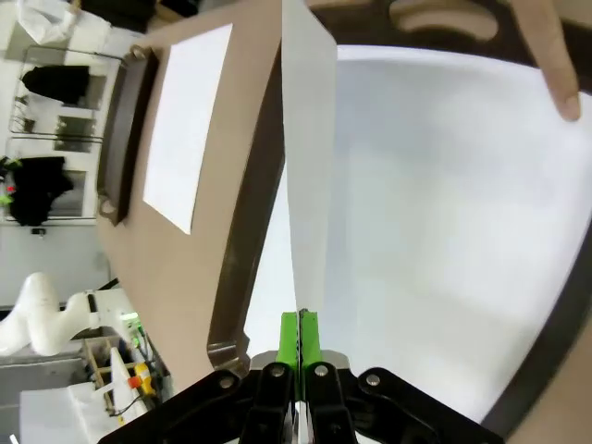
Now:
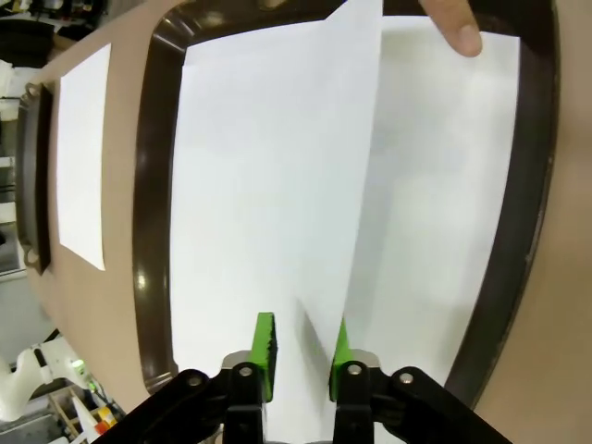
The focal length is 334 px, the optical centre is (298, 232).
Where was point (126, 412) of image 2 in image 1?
[171, 371]
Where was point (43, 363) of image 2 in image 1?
[93, 309]
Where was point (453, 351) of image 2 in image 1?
[510, 369]
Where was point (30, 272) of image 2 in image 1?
[102, 222]
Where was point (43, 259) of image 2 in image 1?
[121, 212]
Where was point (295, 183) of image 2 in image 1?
[406, 193]
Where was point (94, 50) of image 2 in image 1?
[213, 27]
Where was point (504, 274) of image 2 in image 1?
[569, 308]
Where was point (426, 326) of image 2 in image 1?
[494, 341]
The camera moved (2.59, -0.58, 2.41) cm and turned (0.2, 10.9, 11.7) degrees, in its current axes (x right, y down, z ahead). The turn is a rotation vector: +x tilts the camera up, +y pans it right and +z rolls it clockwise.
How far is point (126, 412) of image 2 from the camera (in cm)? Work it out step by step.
Same point in image 1: (171, 371)
Lens distortion: too large to triangulate
Depth by eye ≈ 45.0 cm
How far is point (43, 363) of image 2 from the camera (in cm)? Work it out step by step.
Same point in image 1: (93, 309)
Lens distortion: too large to triangulate
Depth by eye ≈ 68.2 cm
